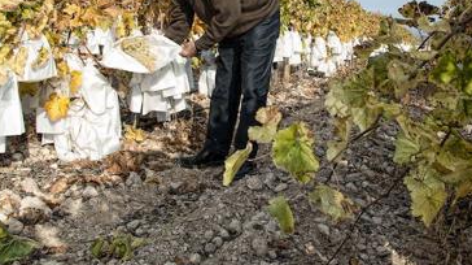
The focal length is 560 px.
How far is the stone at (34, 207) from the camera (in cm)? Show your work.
Edges: (18, 209), (50, 209)
Actual span ~ 19.4 cm
Span in the image = 50 - 18 = 32 px
Depth = focal length * actual span / span in the image = 560 * 19.4 / 32 = 339.5 cm
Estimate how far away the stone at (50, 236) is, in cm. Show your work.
Edges: (34, 233), (66, 244)
Actual span ~ 18.6 cm
Span in the image = sqrt((66 - 34)**2 + (244 - 233)**2) = 34 px
Depth = focal length * actual span / span in the image = 560 * 18.6 / 34 = 306.4 cm
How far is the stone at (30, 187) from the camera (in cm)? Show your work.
Edges: (20, 184), (41, 191)
Actual span ~ 14.6 cm
Span in the image = sqrt((41 - 20)**2 + (191 - 184)**2) = 22 px
Depth = focal length * actual span / span in the image = 560 * 14.6 / 22 = 371.6 cm
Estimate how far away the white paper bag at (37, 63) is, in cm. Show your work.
Edges: (37, 37), (37, 82)
Actual span ~ 28.9 cm
Span in the image = 82 - 37 = 45 px
Depth = focal length * actual span / span in the image = 560 * 28.9 / 45 = 359.6 cm
